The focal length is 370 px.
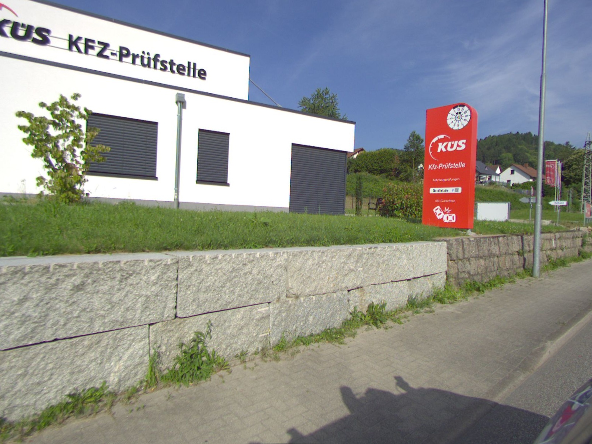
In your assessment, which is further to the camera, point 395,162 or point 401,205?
point 395,162

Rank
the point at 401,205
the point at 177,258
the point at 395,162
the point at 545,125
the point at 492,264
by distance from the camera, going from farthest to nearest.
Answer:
the point at 395,162, the point at 401,205, the point at 545,125, the point at 492,264, the point at 177,258

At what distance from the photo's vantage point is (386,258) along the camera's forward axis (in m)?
5.23

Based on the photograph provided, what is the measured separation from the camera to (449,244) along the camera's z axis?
668 cm

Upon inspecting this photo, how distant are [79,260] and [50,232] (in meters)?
1.02

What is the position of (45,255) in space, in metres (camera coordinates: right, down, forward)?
(-1.92, 0.25, 2.76)

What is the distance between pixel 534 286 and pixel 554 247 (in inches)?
185

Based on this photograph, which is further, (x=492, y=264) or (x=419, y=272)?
(x=492, y=264)

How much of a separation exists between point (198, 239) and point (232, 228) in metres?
0.88

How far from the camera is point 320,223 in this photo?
6.18m

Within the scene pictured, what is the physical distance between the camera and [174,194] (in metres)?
9.89

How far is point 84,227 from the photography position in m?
3.37

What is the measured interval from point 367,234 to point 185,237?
3093 mm

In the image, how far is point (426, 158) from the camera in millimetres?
9739

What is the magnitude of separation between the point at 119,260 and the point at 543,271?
32.1 ft

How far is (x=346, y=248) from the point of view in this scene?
4653 mm

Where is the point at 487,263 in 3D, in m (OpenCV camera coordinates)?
(3.82, 0.81, 7.49)

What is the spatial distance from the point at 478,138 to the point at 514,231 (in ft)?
8.92

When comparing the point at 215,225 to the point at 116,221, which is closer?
the point at 116,221

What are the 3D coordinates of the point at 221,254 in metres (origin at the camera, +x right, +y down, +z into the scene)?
(-0.69, 0.29, 3.39)

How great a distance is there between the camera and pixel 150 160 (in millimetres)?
9681

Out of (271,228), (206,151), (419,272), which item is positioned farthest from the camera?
(206,151)

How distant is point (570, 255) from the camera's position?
1174cm
